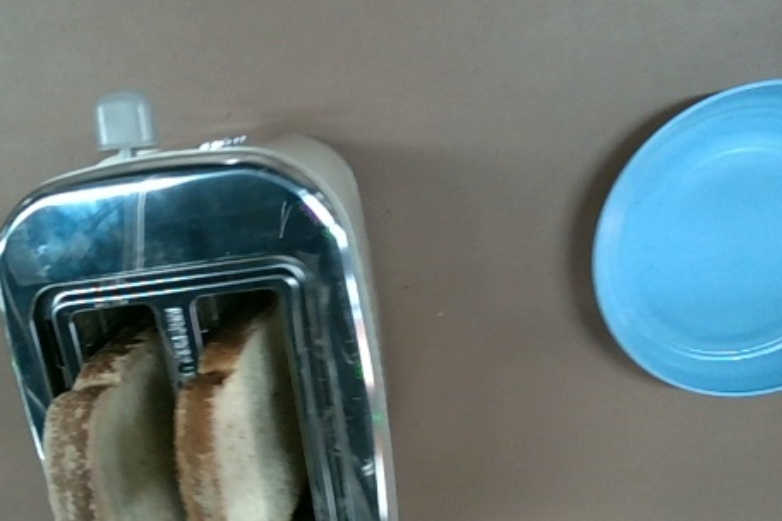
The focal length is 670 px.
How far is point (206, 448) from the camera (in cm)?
24.7
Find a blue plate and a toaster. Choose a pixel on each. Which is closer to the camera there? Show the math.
Blue plate: pixel (729, 245), depth ≈ 42.2 cm
Toaster: pixel (153, 237), depth ≈ 26.2 cm
Compare the depths: 26.2 < 42.2
Answer: toaster
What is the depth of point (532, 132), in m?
0.416
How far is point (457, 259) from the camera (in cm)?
44.2
